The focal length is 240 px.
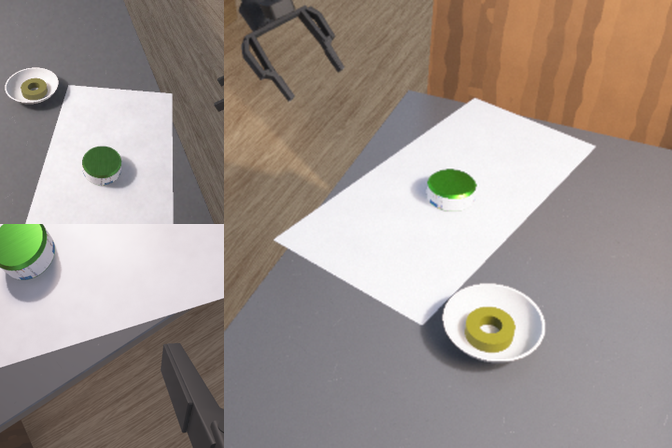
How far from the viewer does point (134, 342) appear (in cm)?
31.0

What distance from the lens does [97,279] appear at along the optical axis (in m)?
0.332

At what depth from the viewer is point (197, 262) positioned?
31.0 centimetres

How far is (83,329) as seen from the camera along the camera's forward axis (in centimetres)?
31.6

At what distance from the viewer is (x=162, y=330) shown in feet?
3.362

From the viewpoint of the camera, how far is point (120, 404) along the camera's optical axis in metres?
0.979

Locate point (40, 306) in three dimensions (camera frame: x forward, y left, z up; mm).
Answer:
(338, 100, 42)

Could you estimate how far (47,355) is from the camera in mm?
317

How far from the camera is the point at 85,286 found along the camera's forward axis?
332mm

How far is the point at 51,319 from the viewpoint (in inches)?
12.97
